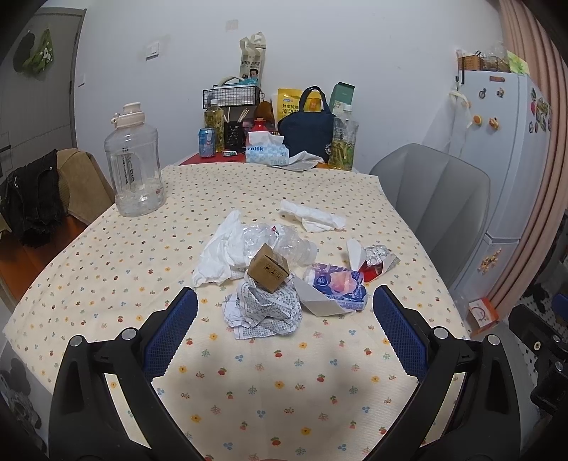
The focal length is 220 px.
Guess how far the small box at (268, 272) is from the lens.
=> About 7.8 in.
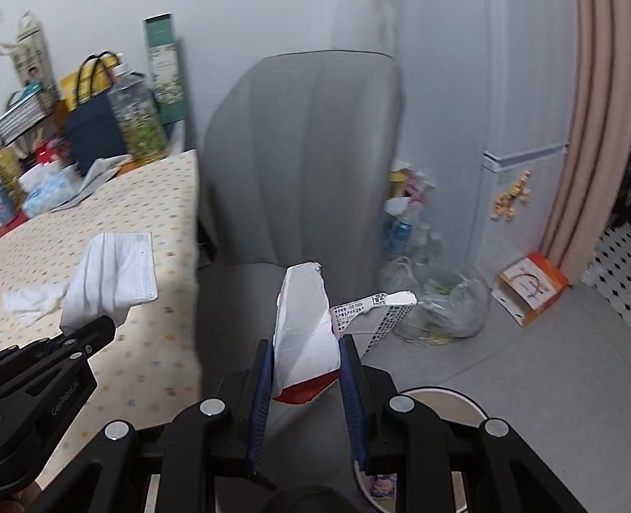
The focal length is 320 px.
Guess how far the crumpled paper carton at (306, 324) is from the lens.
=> About 5.0 in.
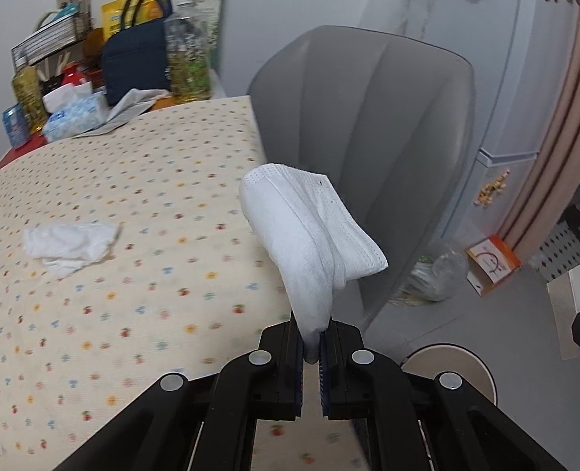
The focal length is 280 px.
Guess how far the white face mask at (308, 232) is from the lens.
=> About 4.3 in.
